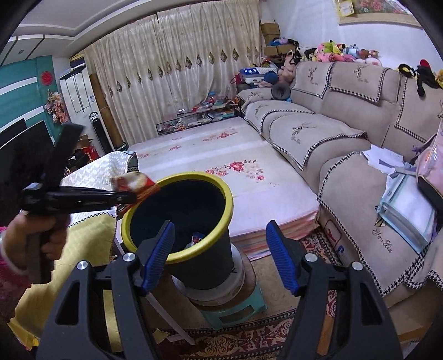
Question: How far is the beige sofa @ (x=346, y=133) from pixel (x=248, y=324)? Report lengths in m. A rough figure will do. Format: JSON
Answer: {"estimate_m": 1.2}

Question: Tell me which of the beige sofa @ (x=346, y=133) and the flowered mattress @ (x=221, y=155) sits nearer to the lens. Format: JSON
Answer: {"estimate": "beige sofa"}

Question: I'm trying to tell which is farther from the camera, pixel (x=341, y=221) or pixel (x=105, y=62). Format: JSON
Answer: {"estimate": "pixel (x=105, y=62)"}

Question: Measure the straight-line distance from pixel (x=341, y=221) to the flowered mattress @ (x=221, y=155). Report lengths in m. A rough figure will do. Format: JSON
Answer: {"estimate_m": 1.1}

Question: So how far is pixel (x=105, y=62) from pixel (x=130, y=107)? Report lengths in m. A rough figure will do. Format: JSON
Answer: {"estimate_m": 1.0}

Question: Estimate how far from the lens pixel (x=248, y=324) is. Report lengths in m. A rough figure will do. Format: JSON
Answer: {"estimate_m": 0.6}

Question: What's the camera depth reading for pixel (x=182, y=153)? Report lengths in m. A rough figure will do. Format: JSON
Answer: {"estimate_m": 1.7}

